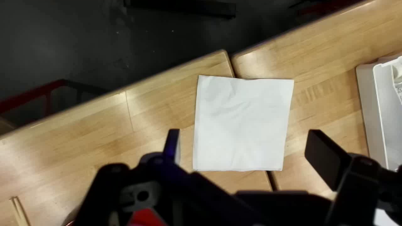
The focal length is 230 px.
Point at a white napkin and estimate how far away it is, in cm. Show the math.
Location: (243, 125)
Endpoints: (194, 123), (287, 127)
Size in the image = √((287 − 194)² + (127 − 123)²) = 93 px
Physical size ≈ 16.6 cm
Distance from the camera = focal length × physical size ÷ size in the image = 230 × 16.6 ÷ 93 = 41.1 cm
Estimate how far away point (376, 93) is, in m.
0.38
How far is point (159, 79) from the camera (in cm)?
36.4
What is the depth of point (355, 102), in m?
0.42
